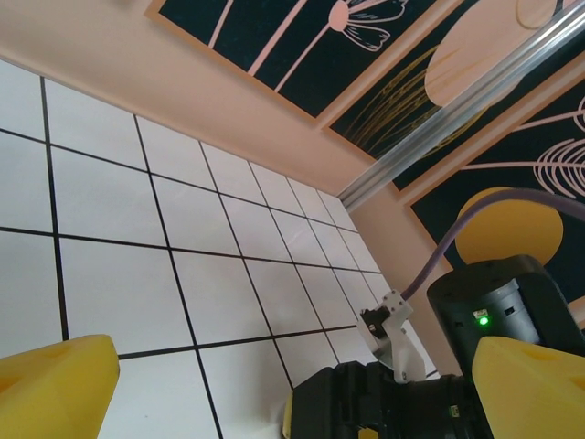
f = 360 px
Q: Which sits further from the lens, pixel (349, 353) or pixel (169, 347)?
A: Pixel (349, 353)
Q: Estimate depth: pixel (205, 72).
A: 475 mm
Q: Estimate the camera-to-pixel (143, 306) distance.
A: 292 mm
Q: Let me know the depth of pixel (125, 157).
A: 386 mm
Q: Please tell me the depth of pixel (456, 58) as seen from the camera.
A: 647 mm
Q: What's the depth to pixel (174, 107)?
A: 495 mm
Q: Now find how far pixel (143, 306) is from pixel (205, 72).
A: 323 mm
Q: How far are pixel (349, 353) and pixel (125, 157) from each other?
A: 359 mm
